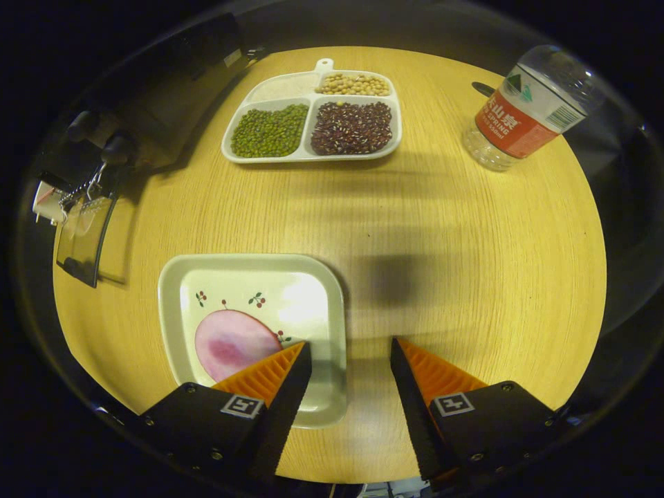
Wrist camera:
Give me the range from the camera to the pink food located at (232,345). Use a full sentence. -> The pink food located at (232,345) sits 0.136 meters from the camera.
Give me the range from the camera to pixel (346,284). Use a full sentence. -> Pixel (346,284) sits 0.145 meters from the camera.
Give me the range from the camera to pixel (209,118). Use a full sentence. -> Pixel (209,118) sits 0.187 meters from the camera.
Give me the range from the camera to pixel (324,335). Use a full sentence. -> Pixel (324,335) sits 0.139 meters from the camera.
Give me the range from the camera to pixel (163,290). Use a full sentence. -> Pixel (163,290) sits 0.140 meters from the camera.
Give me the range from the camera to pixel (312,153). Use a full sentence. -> Pixel (312,153) sits 0.151 meters from the camera.
